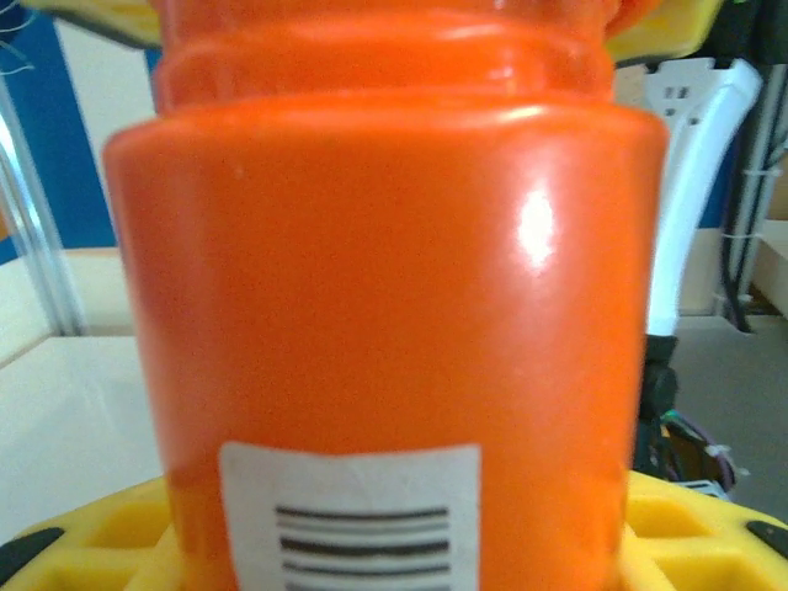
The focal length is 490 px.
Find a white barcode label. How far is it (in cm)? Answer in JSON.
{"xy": [382, 522], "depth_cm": 4.9}
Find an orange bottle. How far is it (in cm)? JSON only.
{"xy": [384, 203], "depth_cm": 4.3}
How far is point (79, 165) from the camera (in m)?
0.71
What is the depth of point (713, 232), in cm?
63.8
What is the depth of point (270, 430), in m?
0.05
